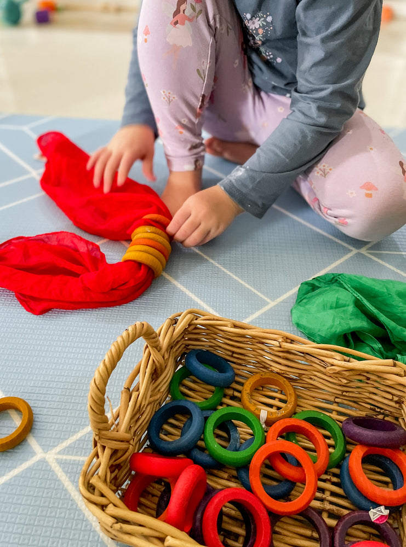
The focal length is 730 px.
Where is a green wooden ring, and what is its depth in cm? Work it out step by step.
Location: (328, 427)
Endpoints: (301, 411), (343, 458)
Apparent size = √((343 − 301)² + (458 − 411)²) = 63 px
Actual size ≈ 5.8 cm
Distance = focal length × actual size / apparent size = 730 × 5.8 / 63 = 67.2 cm
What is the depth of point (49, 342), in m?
0.795
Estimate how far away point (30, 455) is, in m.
0.691
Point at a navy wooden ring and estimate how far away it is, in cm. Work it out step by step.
Location: (267, 488)
Endpoints: (238, 449), (290, 492)
Apparent size = √((290 − 238)² + (492 − 449)²) = 67 px
Actual size ≈ 5.9 cm
Distance = focal length × actual size / apparent size = 730 × 5.9 / 67 = 64.3 cm
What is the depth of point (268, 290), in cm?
87.3
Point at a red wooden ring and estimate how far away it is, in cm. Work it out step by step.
Location: (307, 471)
Endpoints: (267, 442), (299, 512)
Apparent size = √((299 − 267)² + (512 − 442)²) = 77 px
Actual size ≈ 6.5 cm
Distance = focal length × actual size / apparent size = 730 × 6.5 / 77 = 61.6 cm
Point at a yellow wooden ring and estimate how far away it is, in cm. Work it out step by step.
Location: (272, 382)
Endpoints: (243, 385), (295, 408)
Apparent size = √((295 − 243)² + (408 − 385)²) = 57 px
Actual size ≈ 5.4 cm
Distance = focal length × actual size / apparent size = 730 × 5.4 / 57 = 69.2 cm
